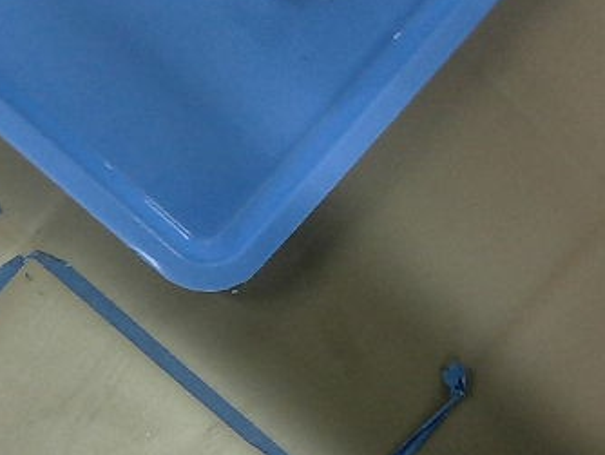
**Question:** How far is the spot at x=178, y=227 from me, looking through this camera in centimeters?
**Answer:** 45.9

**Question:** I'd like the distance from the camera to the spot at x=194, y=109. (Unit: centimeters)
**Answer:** 45.7

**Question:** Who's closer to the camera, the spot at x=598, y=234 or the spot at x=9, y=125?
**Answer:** spot at x=9, y=125

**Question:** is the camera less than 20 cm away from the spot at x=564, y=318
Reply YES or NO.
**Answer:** NO

